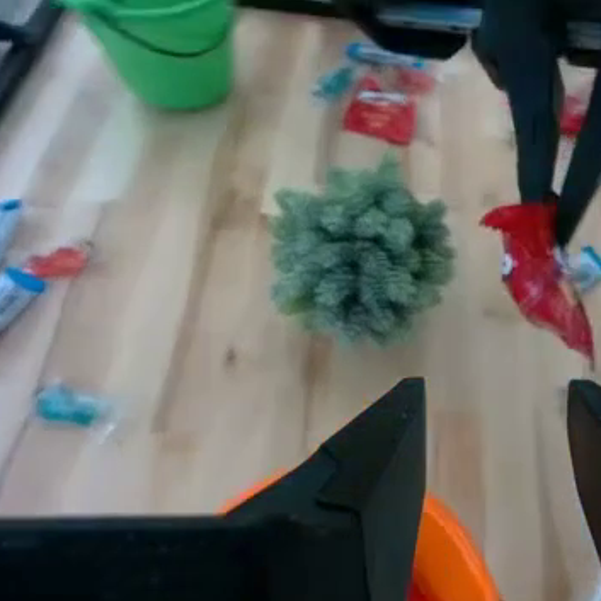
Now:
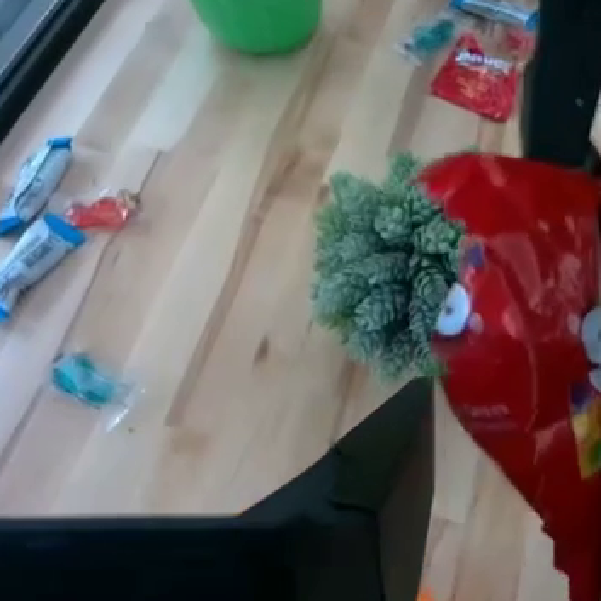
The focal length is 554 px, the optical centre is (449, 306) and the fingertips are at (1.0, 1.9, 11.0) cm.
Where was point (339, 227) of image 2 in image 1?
[290, 230]
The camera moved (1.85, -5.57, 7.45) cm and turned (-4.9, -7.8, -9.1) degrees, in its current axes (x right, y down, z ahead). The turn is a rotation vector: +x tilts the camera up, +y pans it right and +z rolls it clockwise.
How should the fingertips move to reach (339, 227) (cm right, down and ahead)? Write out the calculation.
In image 1: (290, 230)
Lens distortion: small
Without the rotation = (290, 230) rotated by (4.9, 7.8, 9.1) degrees = (384, 166)
Disparity in y = 166 - 227 = -61 px
Pixels from centre = 166 - 306 = -140 px
Depth = (focal length * move down - pixels from centre * move ahead) / disparity = (554 * (-5.57) - (-140) * 7.45) / (-61) = (-3085.78 - (-1043)) / (-61) = -2042.78 / (-61) = 33.5 cm
Right of the camera = (x - centre x) * depth / focal length = (339 - 449) * 33.5 / 554 = -6.7 cm
Down from the camera = (y - centre y) * depth / focal length = (227 - 306) * 33.5 / 554 = -4.8 cm
Offset = (right, down, depth) - fingertips = (-6.7, -4.8, 33.5) - (1.0, 1.9, 11.0) = (-7.7, -6.7, 22.5) cm
Would the fingertips close on that exact spot? no
